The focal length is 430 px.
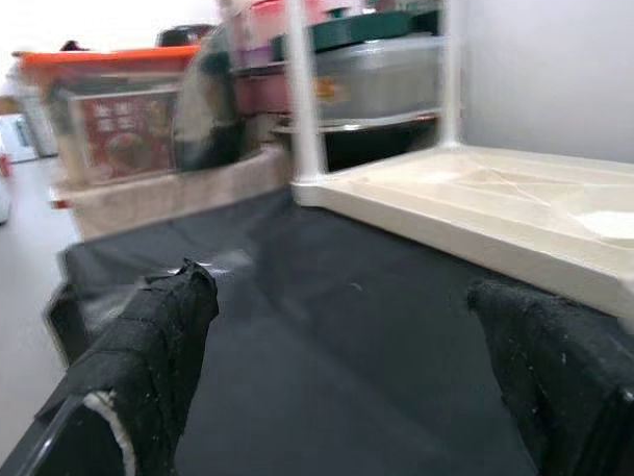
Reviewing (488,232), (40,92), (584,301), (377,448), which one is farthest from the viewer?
(40,92)

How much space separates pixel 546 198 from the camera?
54.4 centimetres

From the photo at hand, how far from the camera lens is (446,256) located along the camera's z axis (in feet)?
1.537

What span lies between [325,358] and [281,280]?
0.141 meters

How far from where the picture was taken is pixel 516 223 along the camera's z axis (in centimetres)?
45.9

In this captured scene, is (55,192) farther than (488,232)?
Yes

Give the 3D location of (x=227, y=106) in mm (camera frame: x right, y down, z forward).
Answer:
(-233, -341, 1095)

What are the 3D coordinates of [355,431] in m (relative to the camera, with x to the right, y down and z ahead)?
(0.023, 0.118, 0.257)

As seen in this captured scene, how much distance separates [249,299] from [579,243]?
1.054 ft

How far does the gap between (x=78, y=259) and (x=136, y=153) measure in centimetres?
48.2

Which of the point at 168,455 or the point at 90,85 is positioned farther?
the point at 90,85

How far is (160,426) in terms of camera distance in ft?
0.233

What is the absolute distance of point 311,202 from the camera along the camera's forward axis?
0.698 meters

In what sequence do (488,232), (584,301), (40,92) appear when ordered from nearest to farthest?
(584,301)
(488,232)
(40,92)

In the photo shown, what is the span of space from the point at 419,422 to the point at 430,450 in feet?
0.070

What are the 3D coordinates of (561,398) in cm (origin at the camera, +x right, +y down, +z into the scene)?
(4.1, 2.7, 7.0)

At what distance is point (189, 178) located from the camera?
101.9cm

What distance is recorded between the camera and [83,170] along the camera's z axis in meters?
0.956

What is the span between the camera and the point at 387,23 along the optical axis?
0.874 meters

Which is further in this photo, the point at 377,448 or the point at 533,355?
the point at 377,448

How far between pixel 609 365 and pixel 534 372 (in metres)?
0.016

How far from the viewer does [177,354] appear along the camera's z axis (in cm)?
7.8

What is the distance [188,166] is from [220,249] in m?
0.539
